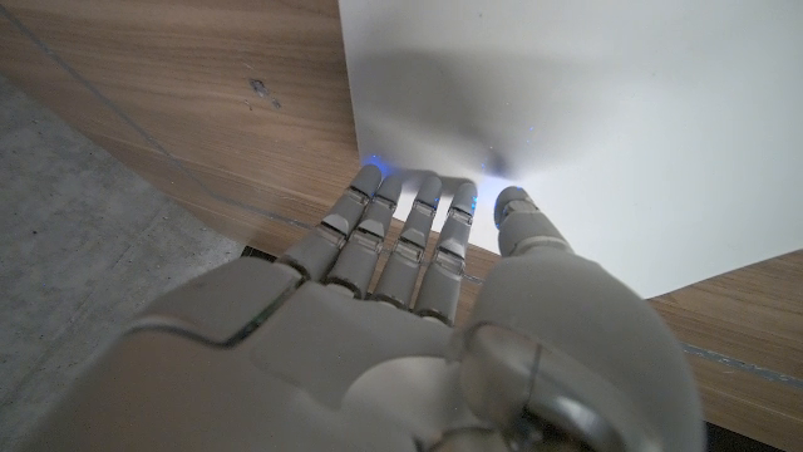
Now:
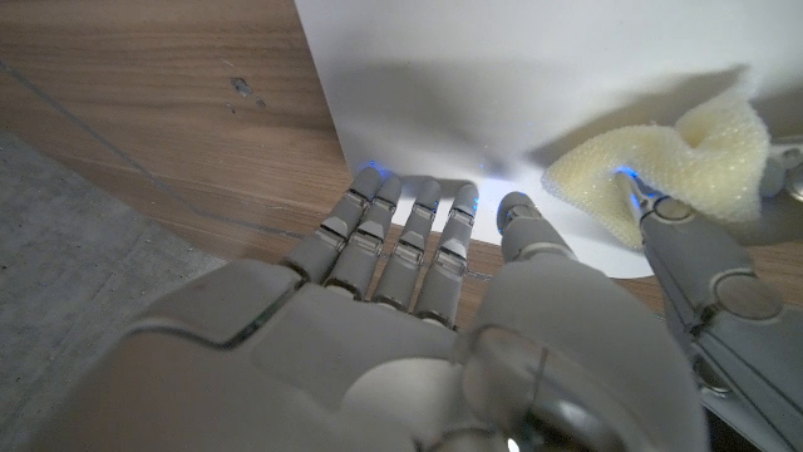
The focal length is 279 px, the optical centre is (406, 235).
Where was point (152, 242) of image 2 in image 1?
[169, 219]
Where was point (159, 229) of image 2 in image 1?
[176, 207]
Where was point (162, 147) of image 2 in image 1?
[184, 133]
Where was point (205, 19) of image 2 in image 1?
[229, 27]
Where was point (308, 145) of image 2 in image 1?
[317, 144]
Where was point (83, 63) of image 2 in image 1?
[118, 54]
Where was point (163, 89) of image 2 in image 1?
[188, 83]
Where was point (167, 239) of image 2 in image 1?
[183, 217]
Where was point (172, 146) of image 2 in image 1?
[193, 133]
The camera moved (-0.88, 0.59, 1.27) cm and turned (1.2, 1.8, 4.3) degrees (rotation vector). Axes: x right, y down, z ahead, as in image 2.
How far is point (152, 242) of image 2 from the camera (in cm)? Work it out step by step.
In image 1: (169, 219)
Lens distortion: small
Without the rotation = (169, 219) rotated by (-1.2, -1.8, -4.3) degrees = (153, 243)
Disparity in x = 153 - 152 = 1 px, too small to triangulate
Depth ≈ 58.6 cm
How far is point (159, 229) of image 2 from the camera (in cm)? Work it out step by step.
In image 1: (176, 207)
Lens distortion: small
Without the rotation = (176, 207) rotated by (-1.2, -1.8, -4.3) degrees = (160, 230)
Disparity in x = 160 - 159 = 1 px, too small to triangulate
Depth ≈ 59.4 cm
